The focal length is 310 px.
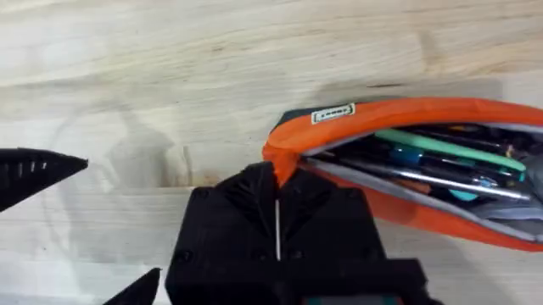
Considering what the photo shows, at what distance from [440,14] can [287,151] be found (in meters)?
0.19

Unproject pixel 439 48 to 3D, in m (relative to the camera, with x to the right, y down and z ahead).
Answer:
(0.149, -0.091, 0.281)

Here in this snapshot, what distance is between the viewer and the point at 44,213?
0.40 metres

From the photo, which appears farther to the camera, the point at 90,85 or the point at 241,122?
the point at 90,85

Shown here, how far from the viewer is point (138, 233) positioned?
1.193ft

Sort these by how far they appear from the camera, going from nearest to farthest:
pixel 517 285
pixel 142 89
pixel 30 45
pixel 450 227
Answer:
pixel 450 227 < pixel 517 285 < pixel 142 89 < pixel 30 45

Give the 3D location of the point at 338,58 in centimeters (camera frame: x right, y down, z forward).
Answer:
(6.2, -8.7, 30.2)

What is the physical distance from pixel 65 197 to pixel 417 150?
0.40 metres

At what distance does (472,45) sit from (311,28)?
14.5 cm

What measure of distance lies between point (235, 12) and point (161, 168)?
189 millimetres

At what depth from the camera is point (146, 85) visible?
35.3 cm

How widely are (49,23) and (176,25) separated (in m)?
0.17

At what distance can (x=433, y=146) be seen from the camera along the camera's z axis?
237 millimetres

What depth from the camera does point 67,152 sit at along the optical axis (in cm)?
38.2

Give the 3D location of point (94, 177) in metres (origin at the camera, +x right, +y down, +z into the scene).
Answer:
(-0.218, 0.035, 0.375)

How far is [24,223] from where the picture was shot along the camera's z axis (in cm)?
40.3

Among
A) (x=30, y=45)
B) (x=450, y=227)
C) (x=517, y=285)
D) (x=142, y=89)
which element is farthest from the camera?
(x=30, y=45)

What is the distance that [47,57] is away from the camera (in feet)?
1.26

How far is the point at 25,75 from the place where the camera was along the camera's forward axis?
0.39 metres

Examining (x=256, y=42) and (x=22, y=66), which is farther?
(x=22, y=66)

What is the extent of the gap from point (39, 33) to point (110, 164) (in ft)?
0.62

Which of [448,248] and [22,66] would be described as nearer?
[448,248]

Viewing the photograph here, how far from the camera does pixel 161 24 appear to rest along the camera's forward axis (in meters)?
0.34
